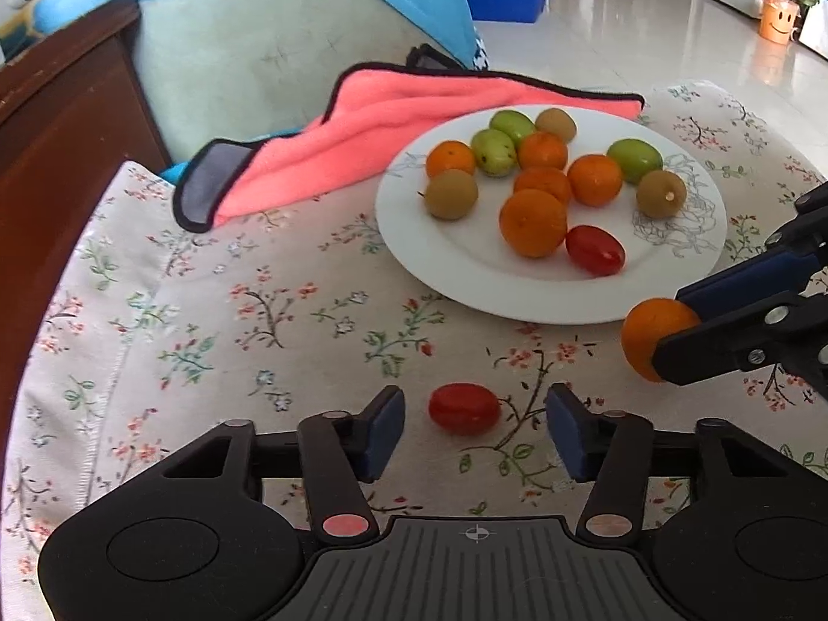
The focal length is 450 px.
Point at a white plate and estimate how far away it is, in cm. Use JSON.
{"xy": [466, 260], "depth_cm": 22.1}
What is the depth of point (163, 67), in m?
0.301
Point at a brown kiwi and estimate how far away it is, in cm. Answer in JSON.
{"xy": [659, 195], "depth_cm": 22.7}
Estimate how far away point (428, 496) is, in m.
0.153
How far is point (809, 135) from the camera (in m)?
1.037
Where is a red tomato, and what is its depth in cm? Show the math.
Location: (596, 252)
Opposite edges: (567, 234), (623, 266)
Apparent span = √((623 - 567)² + (266 - 234)²) = 64 px
Physical span ≈ 3.1 cm
Depth = focal length · physical span / apparent span = 450 · 3.1 / 64 = 21.8 cm
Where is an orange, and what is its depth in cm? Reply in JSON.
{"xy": [653, 320], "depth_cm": 15.2}
